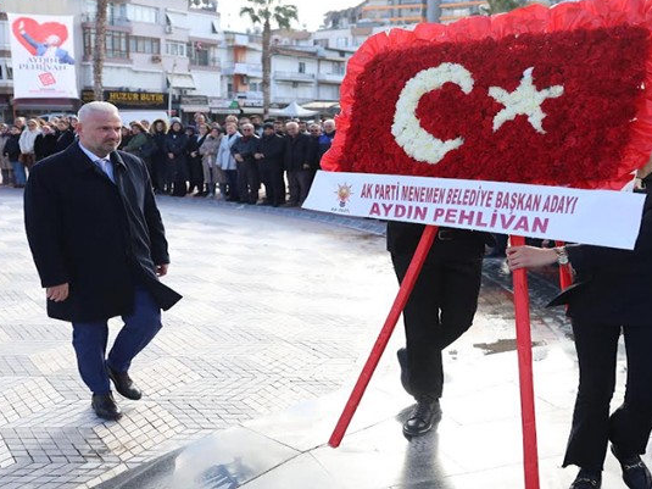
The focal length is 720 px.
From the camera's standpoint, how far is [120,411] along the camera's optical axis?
4302 millimetres

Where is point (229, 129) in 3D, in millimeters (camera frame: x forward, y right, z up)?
(15548, -2083, 2474)

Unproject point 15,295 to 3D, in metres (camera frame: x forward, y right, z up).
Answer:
(7.19, -3.13, -0.52)

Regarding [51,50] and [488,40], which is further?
[51,50]

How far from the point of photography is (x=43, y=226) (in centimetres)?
389

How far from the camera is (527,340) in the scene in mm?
3080

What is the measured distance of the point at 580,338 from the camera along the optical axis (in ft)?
10.7

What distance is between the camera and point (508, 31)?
10.7 feet

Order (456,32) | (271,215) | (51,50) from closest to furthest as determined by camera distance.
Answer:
(456,32) < (271,215) < (51,50)

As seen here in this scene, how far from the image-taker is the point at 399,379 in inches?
192

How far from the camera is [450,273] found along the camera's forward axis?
3.89 metres

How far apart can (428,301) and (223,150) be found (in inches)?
488

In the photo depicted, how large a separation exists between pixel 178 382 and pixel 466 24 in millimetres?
2951

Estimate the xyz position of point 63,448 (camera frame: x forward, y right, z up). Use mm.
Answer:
(3841, -1408, -1093)

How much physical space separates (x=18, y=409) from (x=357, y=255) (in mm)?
6175

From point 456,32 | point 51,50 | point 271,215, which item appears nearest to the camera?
point 456,32

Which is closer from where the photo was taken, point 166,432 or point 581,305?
point 581,305

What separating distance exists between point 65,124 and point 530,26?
51.1ft

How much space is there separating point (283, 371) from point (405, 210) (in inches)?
83.3

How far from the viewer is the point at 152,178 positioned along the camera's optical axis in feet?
56.1

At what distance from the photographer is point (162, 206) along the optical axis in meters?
14.9

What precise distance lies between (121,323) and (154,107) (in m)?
49.4

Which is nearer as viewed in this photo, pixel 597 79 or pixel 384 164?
pixel 597 79
